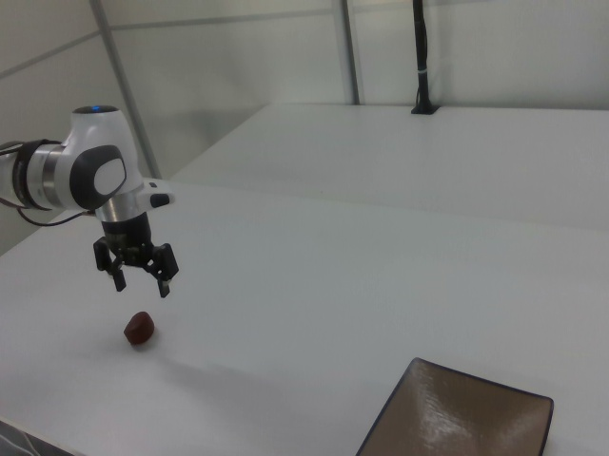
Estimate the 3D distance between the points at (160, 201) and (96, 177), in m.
0.160
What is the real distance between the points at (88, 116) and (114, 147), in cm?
5.9
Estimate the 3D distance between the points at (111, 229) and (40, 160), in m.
0.177
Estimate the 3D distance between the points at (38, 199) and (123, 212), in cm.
13.6
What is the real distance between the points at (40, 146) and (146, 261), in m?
0.266
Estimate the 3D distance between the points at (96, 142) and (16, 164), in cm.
11.5
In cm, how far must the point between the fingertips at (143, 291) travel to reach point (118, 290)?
4.7
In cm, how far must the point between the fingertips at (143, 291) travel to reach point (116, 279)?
5.2
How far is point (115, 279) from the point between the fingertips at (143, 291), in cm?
5.4
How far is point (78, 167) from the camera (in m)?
0.814
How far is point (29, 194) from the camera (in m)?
0.839
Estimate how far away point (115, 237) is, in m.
0.968
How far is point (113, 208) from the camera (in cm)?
93.4
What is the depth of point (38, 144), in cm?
86.0
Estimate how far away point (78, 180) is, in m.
0.814
